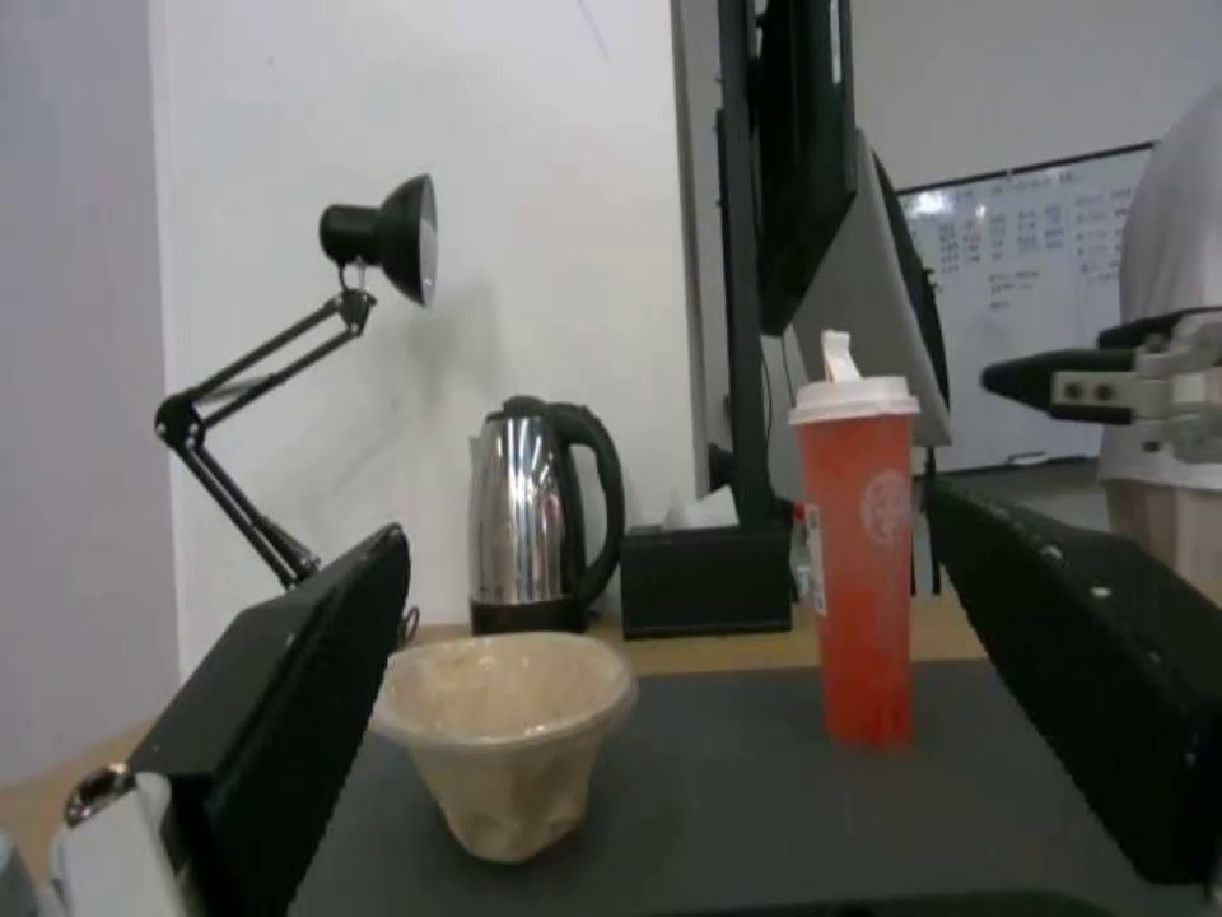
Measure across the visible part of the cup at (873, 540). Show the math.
Actual size ~ 6.6 cm
Edge pixels: (807, 539), (910, 541)
Apparent size = sqrt((910 - 807)**2 + (541 - 539)**2) = 103 px
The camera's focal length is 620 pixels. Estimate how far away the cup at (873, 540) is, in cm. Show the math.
Depth = focal length * actual size / apparent size = 620 * 6.6 / 103 = 39.7 cm
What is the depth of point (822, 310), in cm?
193.4
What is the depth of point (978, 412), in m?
2.62
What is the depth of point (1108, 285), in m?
2.48
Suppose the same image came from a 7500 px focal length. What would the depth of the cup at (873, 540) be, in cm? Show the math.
Depth = focal length * actual size / apparent size = 7500 * 6.6 / 103 = 480.6 cm
